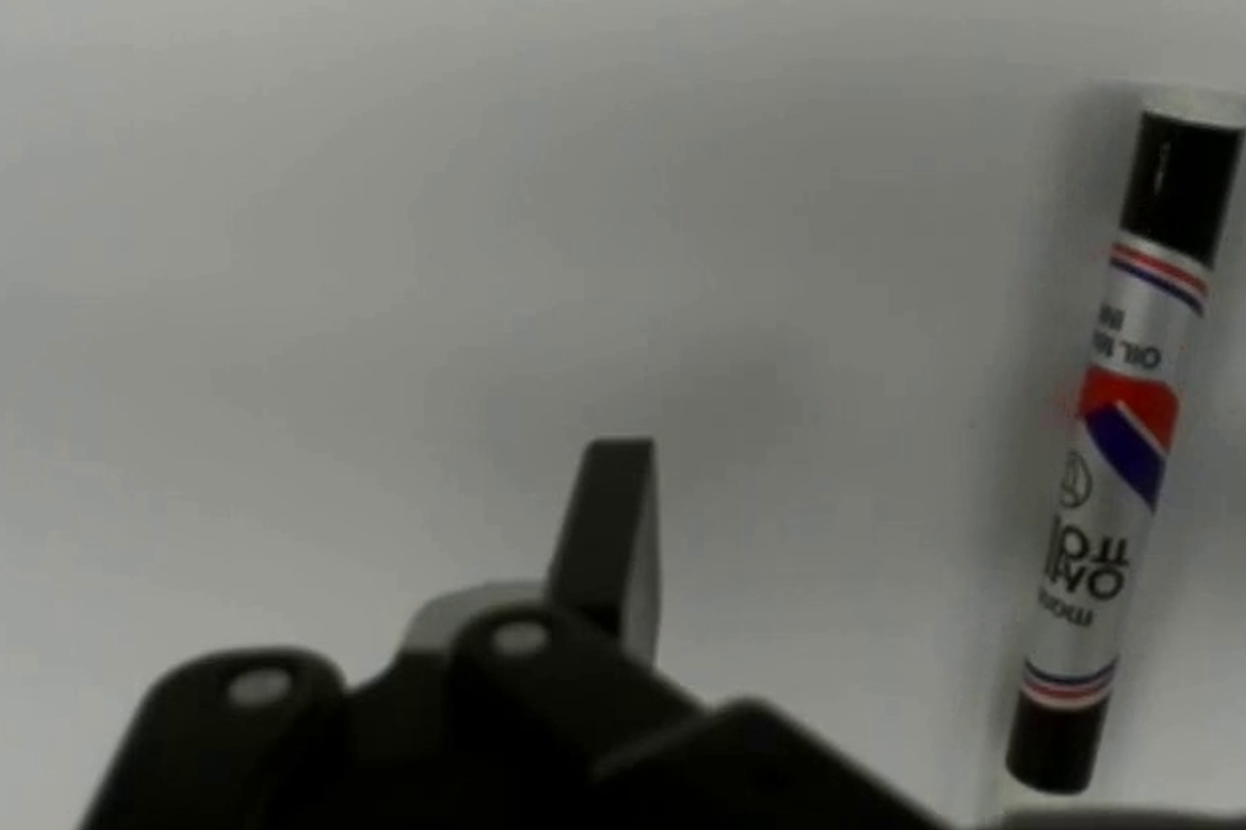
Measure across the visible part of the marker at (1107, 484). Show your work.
Actual size: about 12.1 cm
Edges: (1034, 799), (1200, 93)
Size in the image = sqrt((1200 - 1034)^2 + (799 - 93)^2) = 725 px
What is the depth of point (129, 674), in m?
0.268
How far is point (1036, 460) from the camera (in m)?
0.249
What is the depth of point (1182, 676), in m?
0.258
